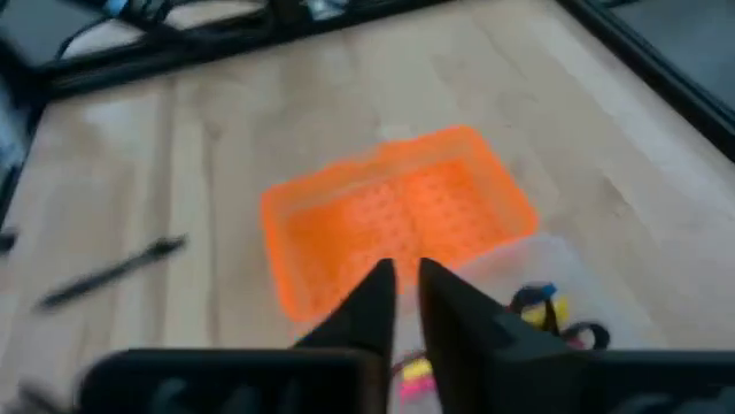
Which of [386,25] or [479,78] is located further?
[386,25]

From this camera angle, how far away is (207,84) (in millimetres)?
480

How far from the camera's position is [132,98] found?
479 millimetres

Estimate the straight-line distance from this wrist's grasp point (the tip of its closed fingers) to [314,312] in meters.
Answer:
0.212

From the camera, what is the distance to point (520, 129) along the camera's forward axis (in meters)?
0.387

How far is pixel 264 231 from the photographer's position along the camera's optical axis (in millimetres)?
350

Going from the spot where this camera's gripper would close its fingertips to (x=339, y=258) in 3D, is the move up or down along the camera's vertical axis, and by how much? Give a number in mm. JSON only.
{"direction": "down", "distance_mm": 25}

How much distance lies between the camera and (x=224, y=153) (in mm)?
410

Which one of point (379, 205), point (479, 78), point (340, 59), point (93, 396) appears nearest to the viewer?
point (93, 396)

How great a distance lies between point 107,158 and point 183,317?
0.238m

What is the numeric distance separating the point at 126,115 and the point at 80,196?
0.122 meters

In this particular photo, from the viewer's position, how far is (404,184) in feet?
1.183

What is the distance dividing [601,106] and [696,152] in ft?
0.312

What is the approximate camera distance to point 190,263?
34.0 centimetres

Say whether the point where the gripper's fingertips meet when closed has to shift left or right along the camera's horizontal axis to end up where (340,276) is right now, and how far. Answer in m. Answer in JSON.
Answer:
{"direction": "left", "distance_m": 0.035}

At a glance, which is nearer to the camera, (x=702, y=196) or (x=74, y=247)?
(x=702, y=196)

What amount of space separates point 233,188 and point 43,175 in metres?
0.237

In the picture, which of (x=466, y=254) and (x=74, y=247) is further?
(x=74, y=247)

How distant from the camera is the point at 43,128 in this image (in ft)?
1.526

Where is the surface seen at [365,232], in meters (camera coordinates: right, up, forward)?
(-0.003, -0.022, 0.337)

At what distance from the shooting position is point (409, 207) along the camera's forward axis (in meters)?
0.347

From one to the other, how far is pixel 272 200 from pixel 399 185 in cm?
12.1

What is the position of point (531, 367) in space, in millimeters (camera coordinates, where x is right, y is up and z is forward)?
(20, -20, 46)

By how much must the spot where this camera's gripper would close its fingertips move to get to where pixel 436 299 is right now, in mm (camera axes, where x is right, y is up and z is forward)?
(5, -2, -26)

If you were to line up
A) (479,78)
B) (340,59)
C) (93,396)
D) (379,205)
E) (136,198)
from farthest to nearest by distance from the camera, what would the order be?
(340,59)
(479,78)
(136,198)
(379,205)
(93,396)

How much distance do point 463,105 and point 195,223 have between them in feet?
1.014

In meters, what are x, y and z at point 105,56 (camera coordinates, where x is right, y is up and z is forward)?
(-0.362, 0.207, 0.502)
